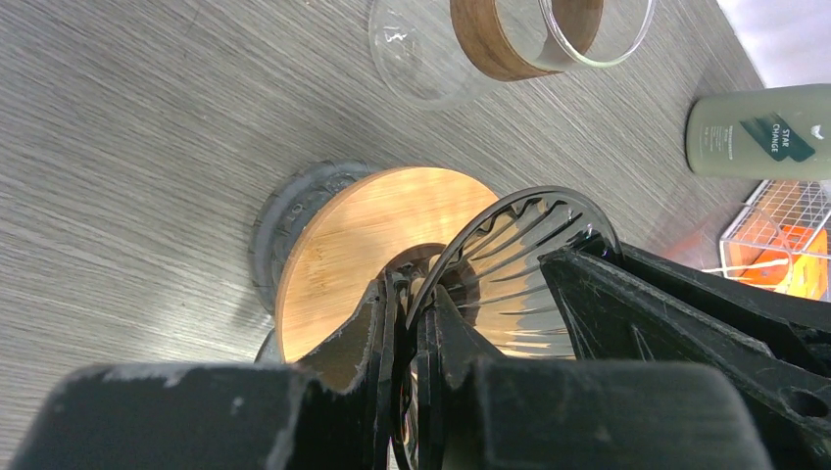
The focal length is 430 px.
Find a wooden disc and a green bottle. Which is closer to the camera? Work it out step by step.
Wooden disc: at (405, 210), depth ~ 16.8 cm
Green bottle: at (757, 131), depth ~ 38.9 cm
Depths: 16.8 < 38.9
Closer: wooden disc
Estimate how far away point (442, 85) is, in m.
0.288
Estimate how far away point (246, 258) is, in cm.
24.4
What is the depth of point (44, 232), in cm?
19.6
